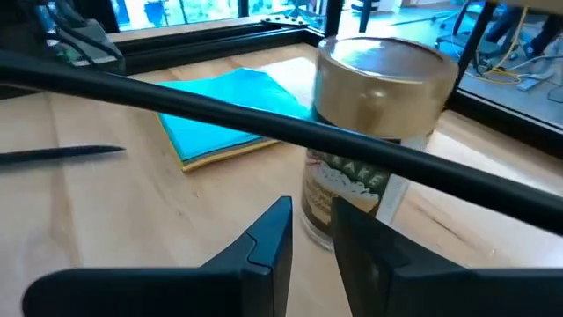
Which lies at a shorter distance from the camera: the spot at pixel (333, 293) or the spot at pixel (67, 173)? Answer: The spot at pixel (333, 293)
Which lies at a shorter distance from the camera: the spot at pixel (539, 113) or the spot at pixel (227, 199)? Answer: The spot at pixel (227, 199)
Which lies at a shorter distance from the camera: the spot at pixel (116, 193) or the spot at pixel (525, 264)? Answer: The spot at pixel (525, 264)
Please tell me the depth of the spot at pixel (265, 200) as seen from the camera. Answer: 0.202 m
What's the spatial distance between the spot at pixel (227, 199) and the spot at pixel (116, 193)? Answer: 0.079 m
